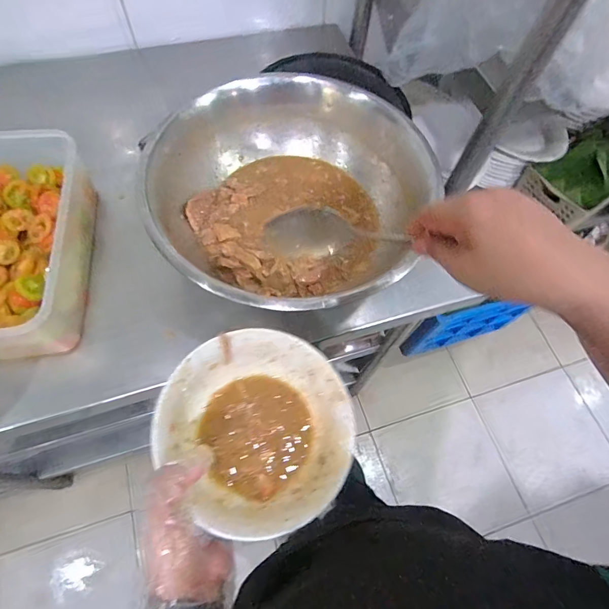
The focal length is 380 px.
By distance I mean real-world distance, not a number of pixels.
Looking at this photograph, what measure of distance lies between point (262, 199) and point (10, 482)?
1104 mm

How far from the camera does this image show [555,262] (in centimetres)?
22.5

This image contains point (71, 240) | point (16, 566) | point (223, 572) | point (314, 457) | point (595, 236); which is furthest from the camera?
point (595, 236)

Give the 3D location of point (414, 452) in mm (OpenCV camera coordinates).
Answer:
(400, 536, 1380)

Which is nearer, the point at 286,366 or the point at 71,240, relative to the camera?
the point at 286,366

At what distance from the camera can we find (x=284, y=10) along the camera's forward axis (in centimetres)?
85.1

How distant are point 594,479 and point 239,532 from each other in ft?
4.550

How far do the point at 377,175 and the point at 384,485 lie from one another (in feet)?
3.637

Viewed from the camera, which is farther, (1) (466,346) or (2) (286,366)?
(1) (466,346)

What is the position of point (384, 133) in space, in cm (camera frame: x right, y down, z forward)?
(11.6, -24.8, 55.2)

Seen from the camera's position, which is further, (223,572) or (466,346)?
(466,346)

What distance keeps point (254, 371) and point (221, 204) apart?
28.0cm

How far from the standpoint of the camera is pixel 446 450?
138.6 cm

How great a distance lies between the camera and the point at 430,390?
1451 mm

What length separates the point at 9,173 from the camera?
1.816ft

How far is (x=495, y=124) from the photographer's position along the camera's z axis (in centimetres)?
55.1

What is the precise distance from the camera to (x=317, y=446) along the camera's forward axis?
0.372 meters

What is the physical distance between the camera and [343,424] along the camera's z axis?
0.351 m

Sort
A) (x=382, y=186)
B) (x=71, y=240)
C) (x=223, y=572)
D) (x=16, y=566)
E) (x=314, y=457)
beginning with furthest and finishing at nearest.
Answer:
(x=16, y=566) > (x=382, y=186) > (x=71, y=240) > (x=314, y=457) > (x=223, y=572)

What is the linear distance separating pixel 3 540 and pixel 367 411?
1254mm

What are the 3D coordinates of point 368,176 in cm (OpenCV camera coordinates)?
(10.0, -20.0, 59.4)

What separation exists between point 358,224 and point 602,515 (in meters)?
1.312

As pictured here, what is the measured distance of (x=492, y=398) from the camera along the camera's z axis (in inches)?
55.41
